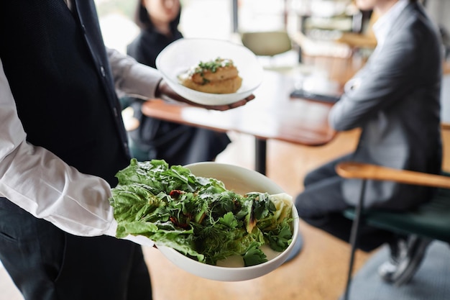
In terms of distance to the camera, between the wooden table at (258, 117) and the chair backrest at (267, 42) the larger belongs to the chair backrest.
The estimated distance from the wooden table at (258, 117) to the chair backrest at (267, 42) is 1.65 m.
